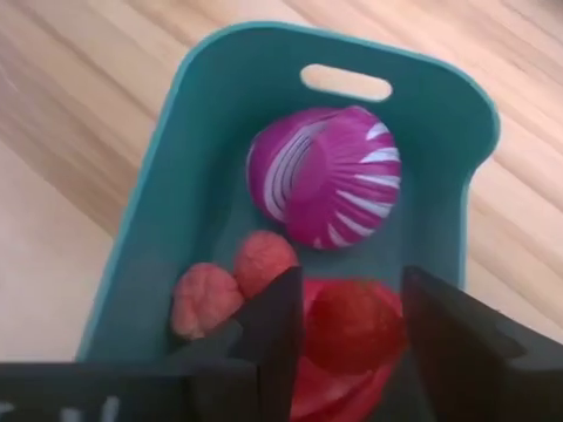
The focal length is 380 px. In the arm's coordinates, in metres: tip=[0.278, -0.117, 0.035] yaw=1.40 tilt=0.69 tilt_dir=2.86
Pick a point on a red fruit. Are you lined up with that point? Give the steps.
Red fruit: pixel (352, 325)
Spot straight below the gripper: (358, 277)
Offset right in the picture: about -0.004 m
Offset up in the picture: about -0.014 m
Picture right, in the arm's axes = (cos(yaw), sin(yaw)) = (cos(1.40), sin(1.40)) = (0.170, 0.985)
Picture up, in the arm's axes = (-sin(yaw), cos(yaw)) = (-0.985, 0.170)
Move = offset right * picture right + offset up * picture up = -0.004 * (0.170, 0.985) + (-0.014) * (-0.985, 0.170) = (0.013, -0.006) m
New position = tip + move = (0.278, -0.117) + (0.013, -0.006) = (0.291, -0.123) m
Length of the move = sqrt(0.013^2 + (-0.006)^2) = 0.014 m
Lined up (within 0.02 m)? 0.014 < 0.02, so yes
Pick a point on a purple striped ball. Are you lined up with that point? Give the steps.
Purple striped ball: pixel (325, 176)
Spot straight below the gripper: (358, 277)
Offset right in the picture: about -0.008 m
Offset up in the picture: about 0.035 m
Picture right, in the arm's axes = (cos(yaw), sin(yaw)) = (cos(1.40), sin(1.40)) = (0.170, 0.985)
Picture up, in the arm's axes = (-sin(yaw), cos(yaw)) = (-0.985, 0.170)
Move = offset right * picture right + offset up * picture up = -0.008 * (0.170, 0.985) + 0.035 * (-0.985, 0.170) = (-0.036, -0.002) m
New position = tip + move = (0.278, -0.117) + (-0.036, -0.002) = (0.242, -0.119) m
Length of the move = sqrt((-0.036)^2 + (-0.002)^2) = 0.036 m
Lined up (within 0.02 m)? 0.036 >= 0.02, so no
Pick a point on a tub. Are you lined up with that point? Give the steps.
Tub: pixel (184, 176)
Spot straight below the gripper: (358, 277)
Offset right in the picture: about -0.057 m
Offset up in the picture: about 0.037 m
Picture right, in the arm's axes = (cos(yaw), sin(yaw)) = (cos(1.40), sin(1.40)) = (0.170, 0.985)
Picture up, in the arm's axes = (-sin(yaw), cos(yaw)) = (-0.985, 0.170)
Move = offset right * picture right + offset up * picture up = -0.057 * (0.170, 0.985) + 0.037 * (-0.985, 0.170) = (-0.046, -0.050) m
New position = tip + move = (0.278, -0.117) + (-0.046, -0.050) = (0.232, -0.167) m
Length of the move = sqrt((-0.046)^2 + (-0.050)^2) = 0.068 m
Lined up (within 0.02 m)? 0.068 >= 0.02, so no
